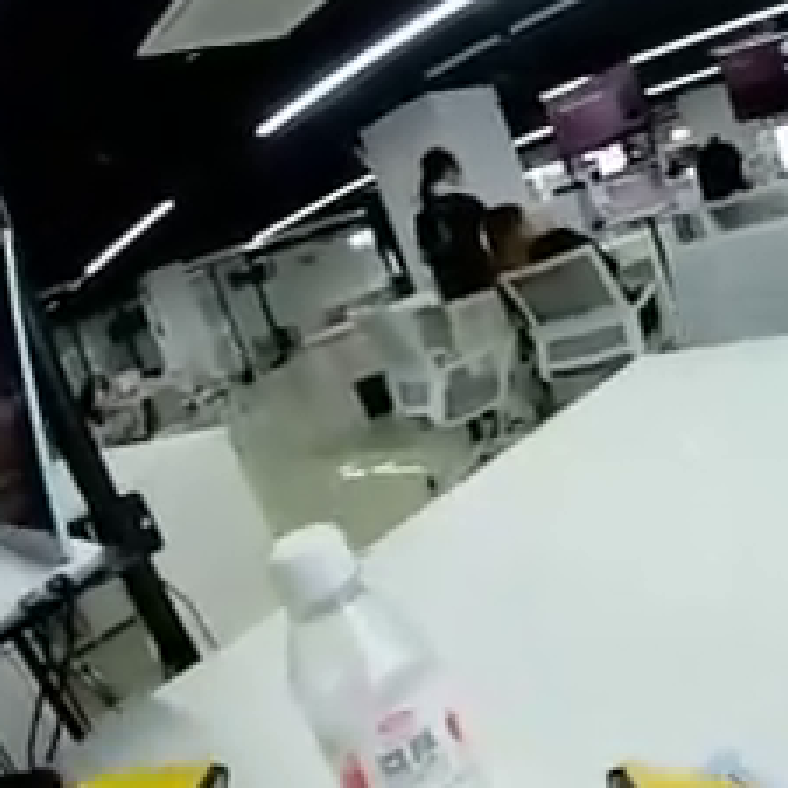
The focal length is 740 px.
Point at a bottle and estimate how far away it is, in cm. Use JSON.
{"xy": [369, 691], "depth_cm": 26.6}
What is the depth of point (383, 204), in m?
5.144
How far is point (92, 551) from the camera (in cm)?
50.5
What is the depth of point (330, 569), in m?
0.267
